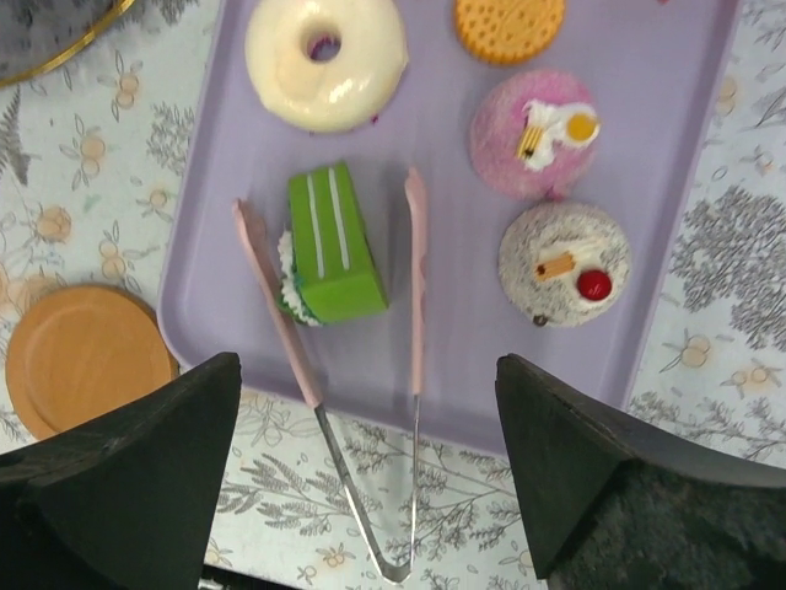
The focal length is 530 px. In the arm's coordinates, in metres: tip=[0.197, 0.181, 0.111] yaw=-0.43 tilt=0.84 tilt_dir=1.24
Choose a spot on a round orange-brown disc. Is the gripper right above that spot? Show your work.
Round orange-brown disc: pixel (87, 355)
Where the gripper would land: (393, 330)
Offset right in the image: about -0.153 m
Offset up in the image: about -0.013 m
Image right, in the arm's axes = (cos(yaw), sin(yaw)) = (cos(-0.43), sin(-0.43)) = (0.909, -0.417)
Image up, in the arm's axes = (-sin(yaw), cos(yaw)) = (0.417, 0.909)
Move = offset right * image right + offset up * image up = -0.153 * (0.909, -0.417) + (-0.013) * (0.417, 0.909) = (-0.144, 0.052) m
Target = tip + move = (0.197, 0.181) + (-0.144, 0.052) = (0.053, 0.233) m
Distance to move = sqrt((-0.144)^2 + 0.052^2) = 0.153 m
Lined up (within 0.02 m)? 0.153 >= 0.02, so no
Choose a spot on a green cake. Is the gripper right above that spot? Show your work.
Green cake: pixel (333, 291)
Where the gripper would land: (393, 330)
Offset right in the image: about -0.021 m
Offset up in the image: about 0.019 m
Image right, in the arm's axes = (cos(yaw), sin(yaw)) = (cos(-0.43), sin(-0.43)) = (0.909, -0.417)
Image up, in the arm's axes = (-sin(yaw), cos(yaw)) = (0.417, 0.909)
Move = offset right * image right + offset up * image up = -0.021 * (0.909, -0.417) + 0.019 * (0.417, 0.909) = (-0.011, 0.026) m
Target = tip + move = (0.197, 0.181) + (-0.011, 0.026) = (0.186, 0.207) m
Distance to move = sqrt((-0.011)^2 + 0.026^2) = 0.028 m
Lined up (within 0.02 m)? 0.028 >= 0.02, so no
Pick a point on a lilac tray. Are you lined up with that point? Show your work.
Lilac tray: pixel (641, 48)
Where the gripper would land: (393, 330)
Offset right in the image: about 0.112 m
Offset up in the image: about 0.126 m
Image right, in the arm's axes = (cos(yaw), sin(yaw)) = (cos(-0.43), sin(-0.43)) = (0.909, -0.417)
Image up, in the arm's axes = (-sin(yaw), cos(yaw)) = (0.417, 0.909)
Move = offset right * image right + offset up * image up = 0.112 * (0.909, -0.417) + 0.126 * (0.417, 0.909) = (0.154, 0.068) m
Target = tip + move = (0.197, 0.181) + (0.154, 0.068) = (0.351, 0.249) m
Distance to move = sqrt(0.154^2 + 0.068^2) = 0.168 m
Lined up (within 0.02 m)? 0.168 >= 0.02, so no
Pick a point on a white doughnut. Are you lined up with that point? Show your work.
White doughnut: pixel (327, 95)
Where the gripper would land: (393, 330)
Offset right in the image: about -0.024 m
Offset up in the image: about 0.100 m
Image right, in the arm's axes = (cos(yaw), sin(yaw)) = (cos(-0.43), sin(-0.43)) = (0.909, -0.417)
Image up, in the arm's axes = (-sin(yaw), cos(yaw)) = (0.417, 0.909)
Move = offset right * image right + offset up * image up = -0.024 * (0.909, -0.417) + 0.100 * (0.417, 0.909) = (0.020, 0.101) m
Target = tip + move = (0.197, 0.181) + (0.020, 0.101) = (0.217, 0.282) m
Distance to move = sqrt(0.020^2 + 0.101^2) = 0.103 m
Lined up (within 0.02 m)? 0.103 >= 0.02, so no
